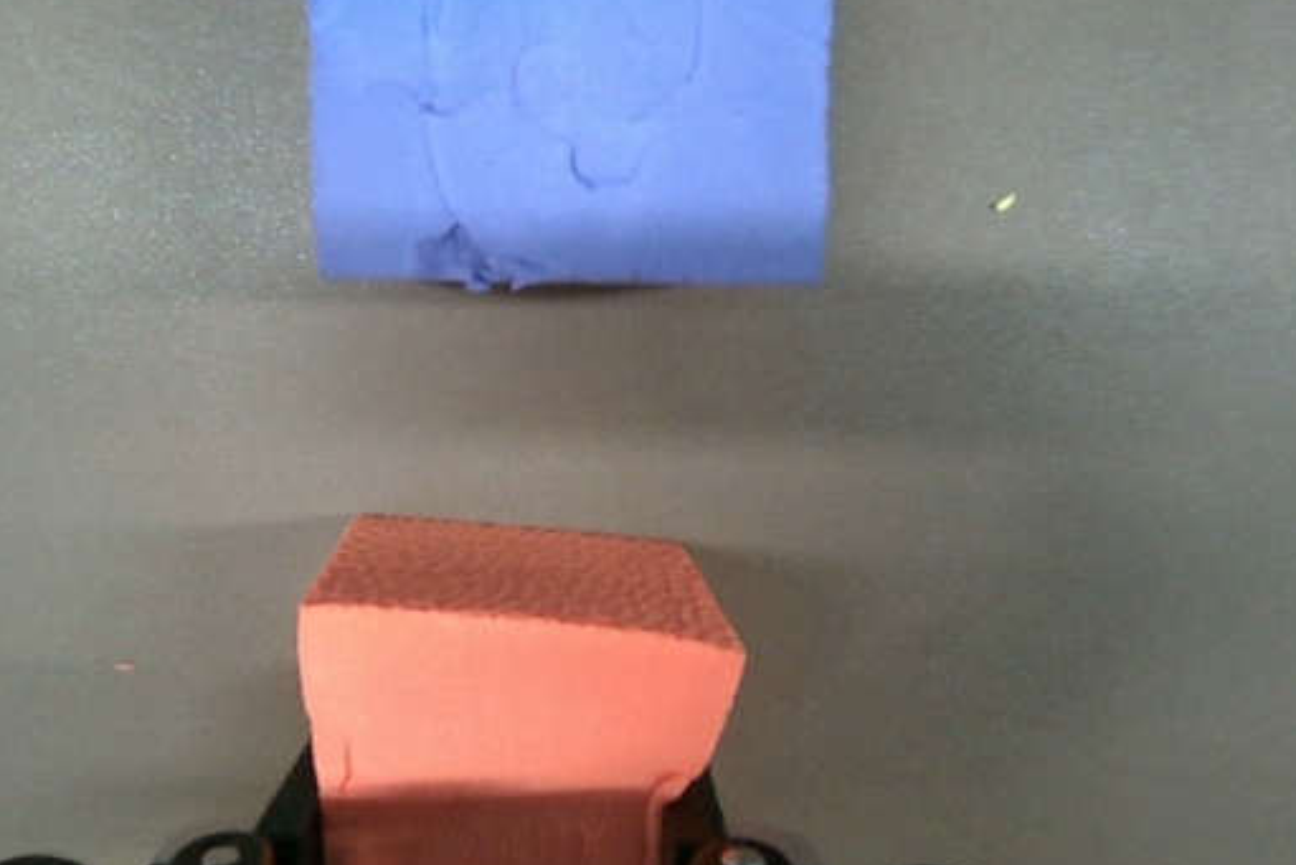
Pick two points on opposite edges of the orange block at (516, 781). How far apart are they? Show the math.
Physical span ≈ 5.0 cm
Edge pixels: (320, 778), (685, 785)
Span in pixels = √((685 − 320)² + (785 − 778)²) = 365 px
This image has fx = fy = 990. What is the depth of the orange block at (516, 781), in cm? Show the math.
Depth = focal length × physical span / span in pixels = 990 × 5.0 / 365 = 13.6 cm
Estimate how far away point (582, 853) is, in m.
0.135
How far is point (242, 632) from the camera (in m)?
0.184
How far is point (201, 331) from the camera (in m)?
0.175
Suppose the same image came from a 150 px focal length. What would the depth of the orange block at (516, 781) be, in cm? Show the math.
Depth = focal length × physical span / span in pixels = 150 × 5.0 / 365 = 2.1 cm
